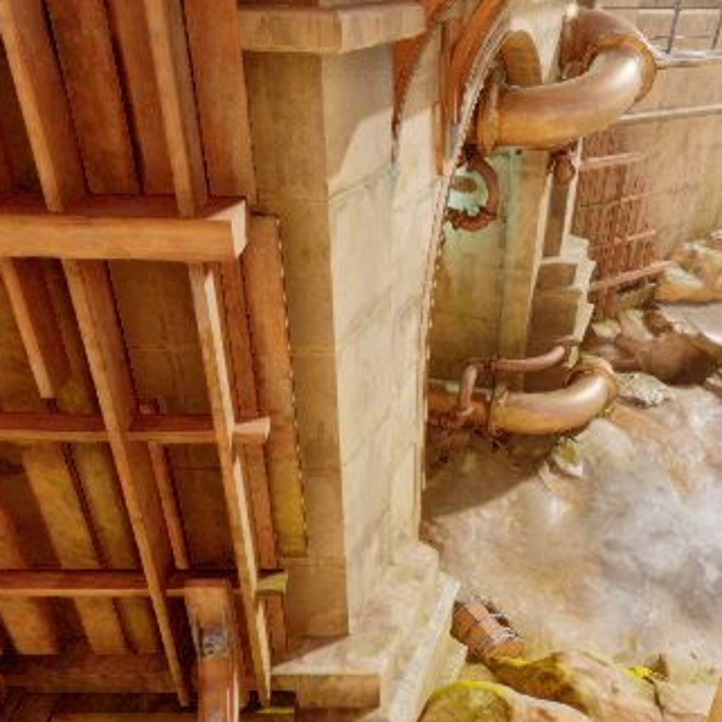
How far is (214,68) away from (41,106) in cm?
54

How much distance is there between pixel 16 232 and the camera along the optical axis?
2.54 meters

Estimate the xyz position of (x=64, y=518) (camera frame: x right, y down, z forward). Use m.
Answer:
(-1.37, 0.76, 3.46)

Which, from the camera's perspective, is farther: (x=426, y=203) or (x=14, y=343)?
(x=426, y=203)

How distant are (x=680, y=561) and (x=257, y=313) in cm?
739

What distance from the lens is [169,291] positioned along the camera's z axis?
3032mm

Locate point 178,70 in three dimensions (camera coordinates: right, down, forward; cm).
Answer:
(-53, -85, 240)

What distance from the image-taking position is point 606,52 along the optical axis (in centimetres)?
726

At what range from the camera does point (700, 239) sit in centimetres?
1270

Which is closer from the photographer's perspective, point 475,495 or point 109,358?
point 109,358

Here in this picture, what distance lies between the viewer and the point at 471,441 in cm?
956

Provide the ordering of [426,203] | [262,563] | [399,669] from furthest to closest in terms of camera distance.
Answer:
[426,203] → [399,669] → [262,563]

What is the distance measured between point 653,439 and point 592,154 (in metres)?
4.19

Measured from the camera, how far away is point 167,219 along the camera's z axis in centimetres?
248

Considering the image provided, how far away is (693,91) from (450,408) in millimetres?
6362

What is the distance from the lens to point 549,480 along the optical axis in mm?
9210

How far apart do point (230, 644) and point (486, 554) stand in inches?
208

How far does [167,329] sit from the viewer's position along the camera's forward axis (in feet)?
10.2

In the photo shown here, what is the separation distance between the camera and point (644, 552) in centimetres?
828

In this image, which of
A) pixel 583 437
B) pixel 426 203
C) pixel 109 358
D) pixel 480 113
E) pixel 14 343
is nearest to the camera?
pixel 109 358

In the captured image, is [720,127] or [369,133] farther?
[720,127]

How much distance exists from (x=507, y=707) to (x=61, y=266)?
3663 mm

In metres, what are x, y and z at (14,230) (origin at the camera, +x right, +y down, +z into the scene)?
(-1.10, -0.39, 2.54)
